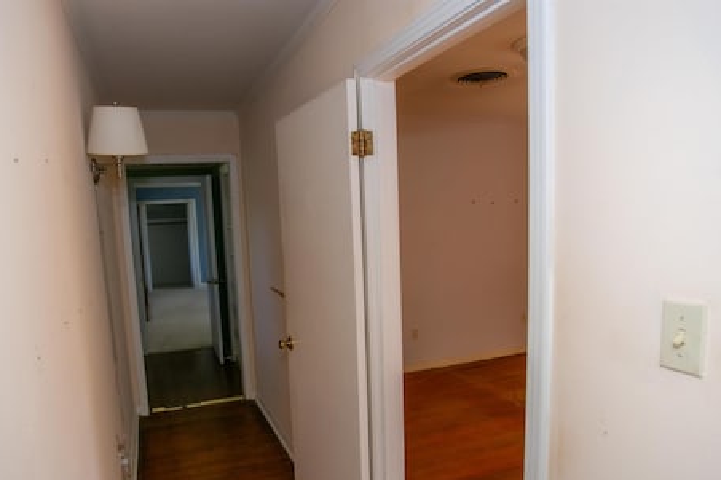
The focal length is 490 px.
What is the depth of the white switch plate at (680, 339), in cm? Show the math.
Opposite edges: (685, 301), (683, 373)
Actual size ≈ 10.9 cm
Apparent size = √((685 − 683)² + (373 − 301)²) = 72 px
Depth = focal length × actual size ÷ apparent size = 490 × 10.9 ÷ 72 = 74.2 cm
